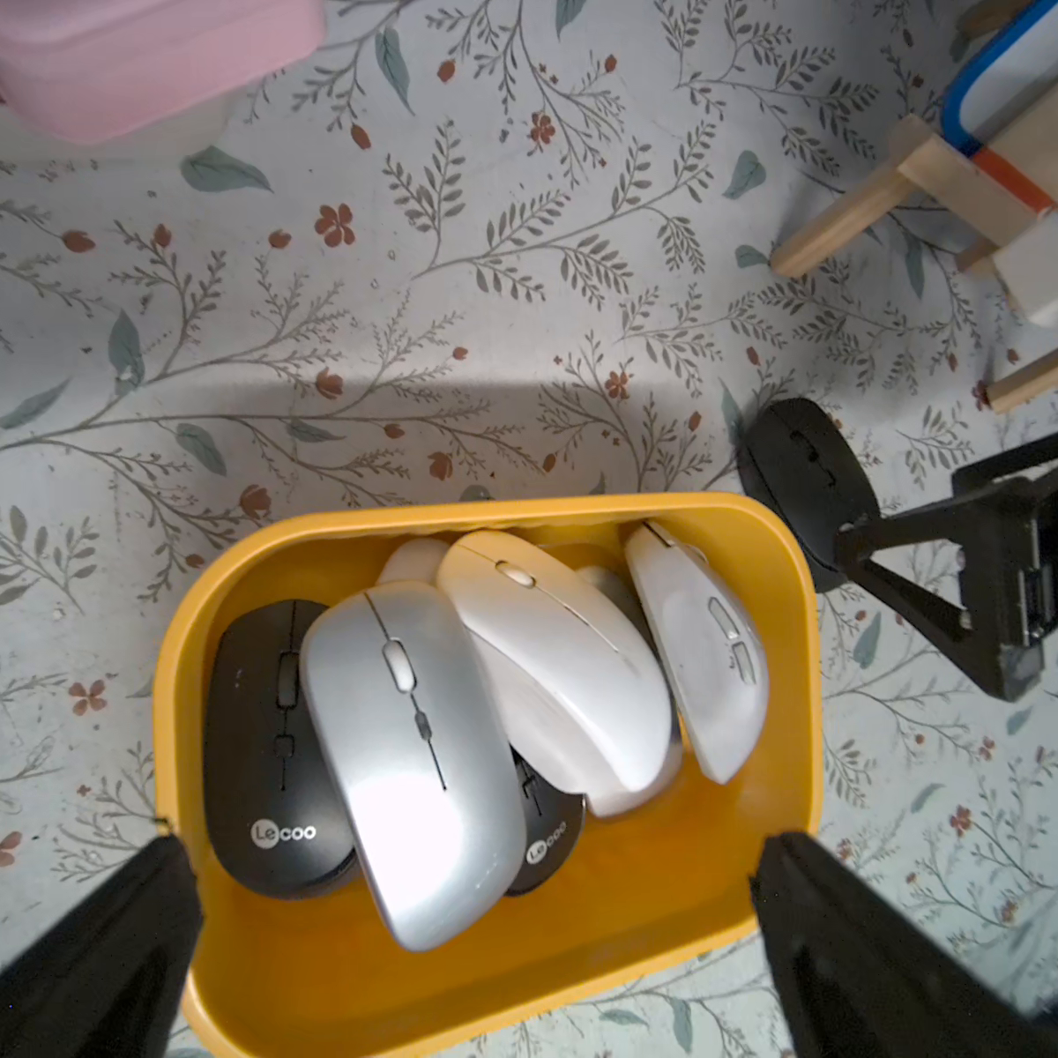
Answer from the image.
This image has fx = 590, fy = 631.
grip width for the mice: 2 inches
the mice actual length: 4 inches
